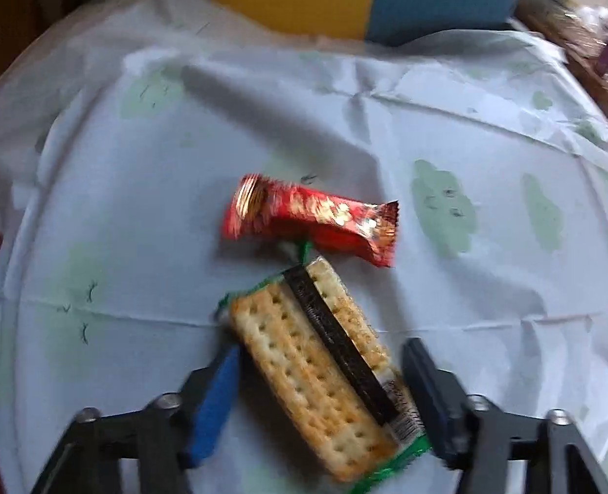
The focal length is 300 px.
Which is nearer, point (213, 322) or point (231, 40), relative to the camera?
point (213, 322)

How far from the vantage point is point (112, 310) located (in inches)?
4.82

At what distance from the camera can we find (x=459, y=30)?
0.508m

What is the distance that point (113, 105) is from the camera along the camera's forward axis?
6.48 inches

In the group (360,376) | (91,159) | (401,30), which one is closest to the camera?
(360,376)

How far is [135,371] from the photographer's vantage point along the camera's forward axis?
112 millimetres

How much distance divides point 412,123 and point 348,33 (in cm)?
58.8

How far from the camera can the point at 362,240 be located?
0.444 ft

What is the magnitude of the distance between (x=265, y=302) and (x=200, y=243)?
50 mm

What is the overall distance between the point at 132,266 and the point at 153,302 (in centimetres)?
2.3

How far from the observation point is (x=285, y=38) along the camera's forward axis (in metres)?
0.571

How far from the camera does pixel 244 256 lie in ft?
0.464

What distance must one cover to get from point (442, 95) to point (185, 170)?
214 mm

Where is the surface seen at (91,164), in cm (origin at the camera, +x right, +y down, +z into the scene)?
(-13.4, -5.3, 15.0)

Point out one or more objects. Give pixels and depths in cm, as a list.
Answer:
- cracker pack (320, 370): 10.7 cm
- red candy bar (311, 218): 13.5 cm

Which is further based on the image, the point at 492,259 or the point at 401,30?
the point at 401,30

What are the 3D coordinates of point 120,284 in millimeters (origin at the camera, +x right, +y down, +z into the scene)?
(-91, 17, 128)

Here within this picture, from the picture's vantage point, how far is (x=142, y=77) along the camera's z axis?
18.1 centimetres
